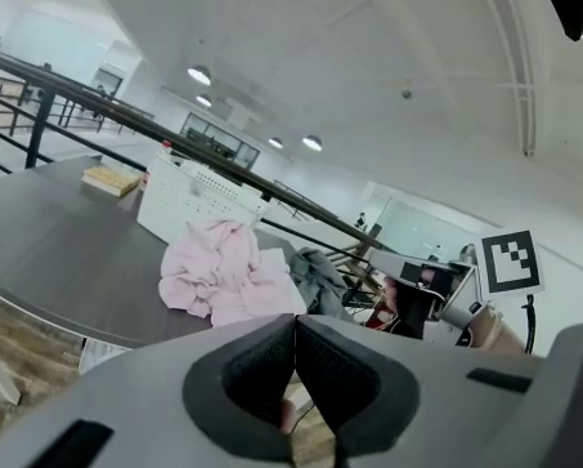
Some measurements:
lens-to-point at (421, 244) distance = 4.42 m
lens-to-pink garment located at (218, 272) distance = 0.34 m
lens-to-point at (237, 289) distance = 0.34 m
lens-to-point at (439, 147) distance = 3.14 m
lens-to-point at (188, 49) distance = 3.22 m
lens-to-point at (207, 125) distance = 5.54 m
